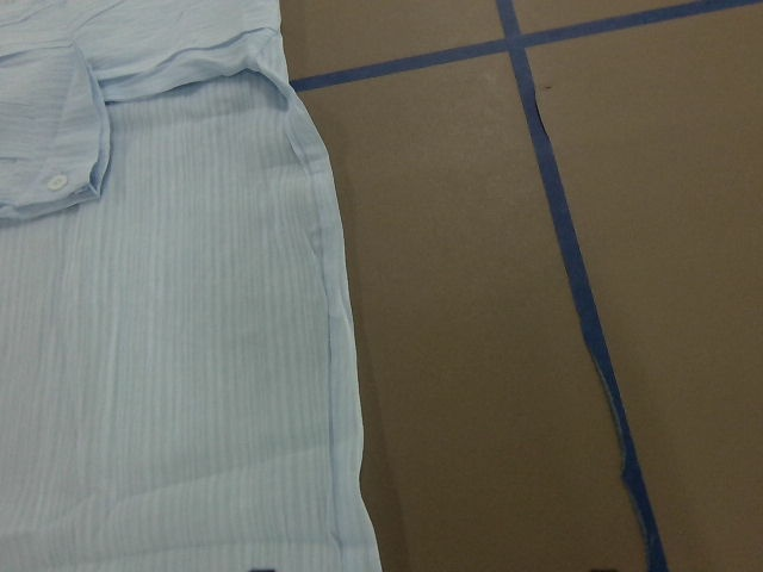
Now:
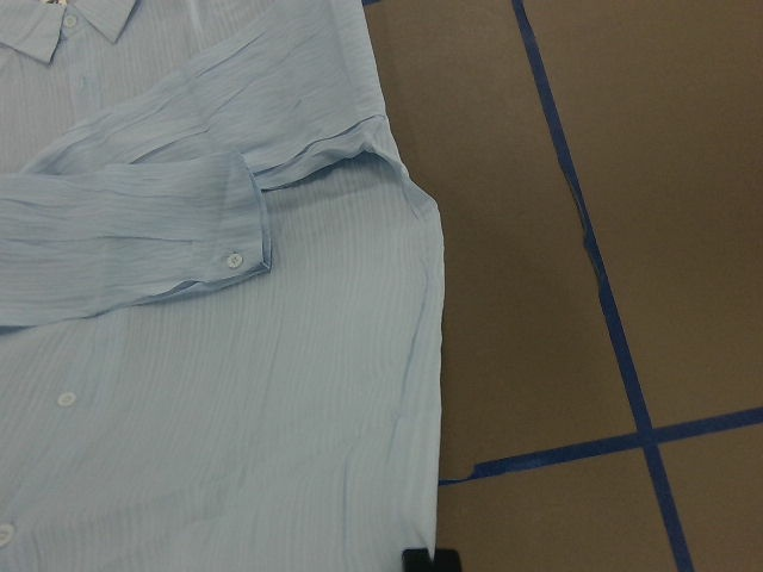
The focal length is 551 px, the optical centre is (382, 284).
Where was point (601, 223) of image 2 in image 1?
[623, 385]
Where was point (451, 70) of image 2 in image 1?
[420, 132]
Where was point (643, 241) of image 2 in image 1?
[688, 422]
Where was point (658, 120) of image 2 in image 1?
[716, 234]
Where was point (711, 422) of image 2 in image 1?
out of view
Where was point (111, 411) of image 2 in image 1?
out of view
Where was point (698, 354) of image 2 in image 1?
out of view
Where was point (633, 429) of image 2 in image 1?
out of view
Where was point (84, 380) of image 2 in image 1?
out of view
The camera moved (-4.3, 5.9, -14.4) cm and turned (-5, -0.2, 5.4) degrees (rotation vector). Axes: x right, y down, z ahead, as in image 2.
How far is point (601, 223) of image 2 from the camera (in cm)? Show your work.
Same point in image 1: (623, 385)
Lens distortion: small
Corrected for the turn = (623, 385) rotated by (5, 0.2, -5.4) degrees = (629, 313)
Shift in y = 313 - 223 = 90 px
Pixels from centre = 313 - 284 = 29 px
Depth = (focal length × move down - pixels from centre × move ahead) / shift = (551 × 5.9 - 29 × (-14.4)) / 90 = (3250.9 - (-417.6)) / 90 = 3668.5 / 90 = 40.8 cm
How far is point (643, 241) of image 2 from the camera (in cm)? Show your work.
Same point in image 1: (688, 422)
Lens distortion: small
Corrected for the turn = (688, 422) rotated by (5, 0.2, -5.4) degrees = (695, 343)
Shift in y = 343 - 241 = 102 px
Pixels from centre = 343 - 284 = 59 px
Depth = (focal length × move down - pixels from centre × move ahead) / shift = (551 × 5.9 - 59 × (-14.4)) / 102 = (3250.9 - (-849.6)) / 102 = 4100.5 / 102 = 40.2 cm
